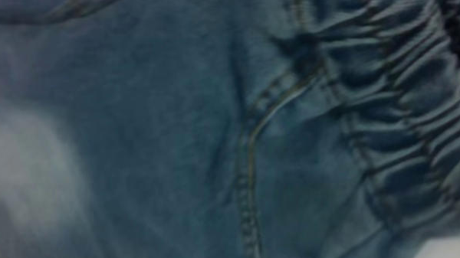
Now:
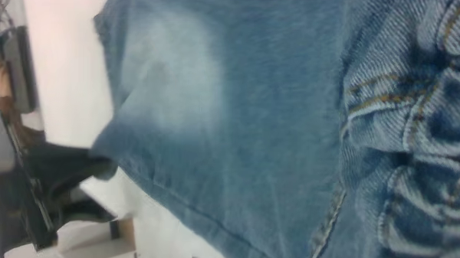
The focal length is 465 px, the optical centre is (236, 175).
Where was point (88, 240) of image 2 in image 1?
out of view
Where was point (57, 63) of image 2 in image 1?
out of view
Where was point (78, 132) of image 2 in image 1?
out of view
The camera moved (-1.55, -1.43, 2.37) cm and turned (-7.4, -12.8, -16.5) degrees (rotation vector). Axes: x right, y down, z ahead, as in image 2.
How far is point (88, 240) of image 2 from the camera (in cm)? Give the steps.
In image 1: out of view, so can't triangulate
Depth by eye ≈ 378.3 cm
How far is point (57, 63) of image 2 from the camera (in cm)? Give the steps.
In image 1: out of view, so can't triangulate
Depth by eye ≈ 70.3 cm
